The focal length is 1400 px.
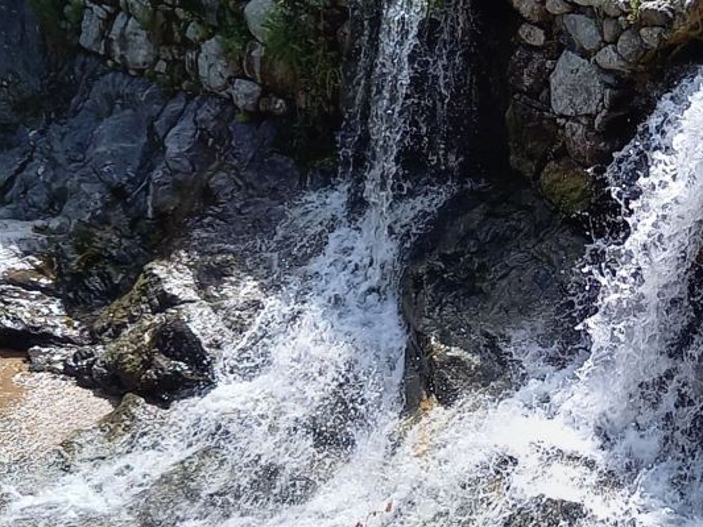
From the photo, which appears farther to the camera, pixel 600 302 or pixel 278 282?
pixel 278 282

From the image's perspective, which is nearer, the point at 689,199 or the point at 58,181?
the point at 689,199

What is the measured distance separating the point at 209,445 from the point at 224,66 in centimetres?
256

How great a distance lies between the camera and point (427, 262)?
6870mm

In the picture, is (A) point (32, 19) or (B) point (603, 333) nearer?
(B) point (603, 333)

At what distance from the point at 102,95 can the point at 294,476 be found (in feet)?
11.9

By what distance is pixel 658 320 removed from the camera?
563 centimetres

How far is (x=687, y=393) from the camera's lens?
554 centimetres

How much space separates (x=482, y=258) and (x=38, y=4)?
158 inches

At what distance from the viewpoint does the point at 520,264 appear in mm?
6603

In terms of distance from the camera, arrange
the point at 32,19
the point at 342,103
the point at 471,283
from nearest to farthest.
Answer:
the point at 471,283 → the point at 342,103 → the point at 32,19

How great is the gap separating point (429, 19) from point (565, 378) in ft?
7.00

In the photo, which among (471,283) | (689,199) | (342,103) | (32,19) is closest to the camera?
(689,199)

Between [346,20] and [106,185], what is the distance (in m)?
1.83

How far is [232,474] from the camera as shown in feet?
20.8

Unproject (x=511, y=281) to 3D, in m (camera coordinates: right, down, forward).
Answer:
(0.75, 0.08, 6.54)

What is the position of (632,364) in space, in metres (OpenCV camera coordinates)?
(1.16, 0.42, 5.70)

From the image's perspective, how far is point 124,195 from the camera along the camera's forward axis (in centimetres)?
844

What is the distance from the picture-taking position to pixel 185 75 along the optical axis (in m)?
8.59

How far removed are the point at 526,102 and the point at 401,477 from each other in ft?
6.56

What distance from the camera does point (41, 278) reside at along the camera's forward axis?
26.2 feet

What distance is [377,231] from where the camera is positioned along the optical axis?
7466 millimetres

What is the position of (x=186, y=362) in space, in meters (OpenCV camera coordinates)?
(-0.77, 0.49, 7.07)
